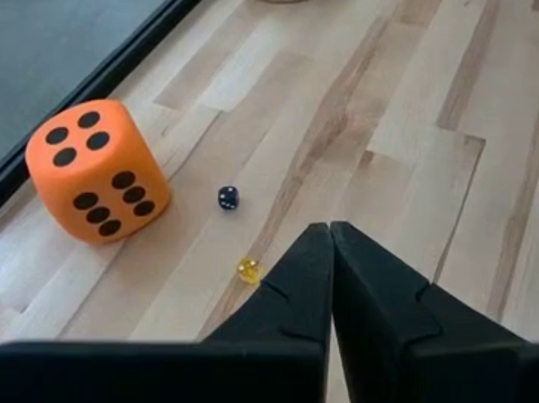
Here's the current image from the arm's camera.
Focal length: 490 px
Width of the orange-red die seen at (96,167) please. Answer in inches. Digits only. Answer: 3.1
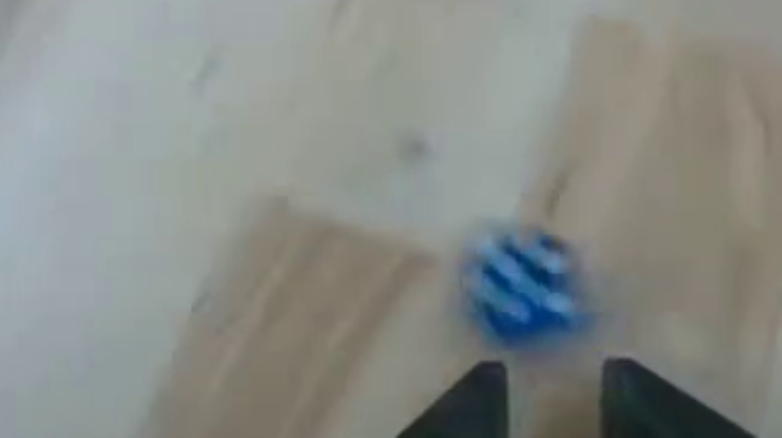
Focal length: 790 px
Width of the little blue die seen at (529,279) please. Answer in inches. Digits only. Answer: 0.7
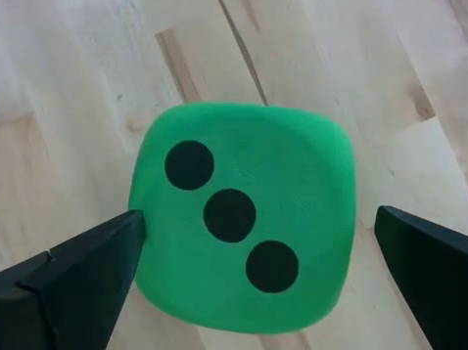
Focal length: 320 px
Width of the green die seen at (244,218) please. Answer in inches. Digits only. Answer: 2.8
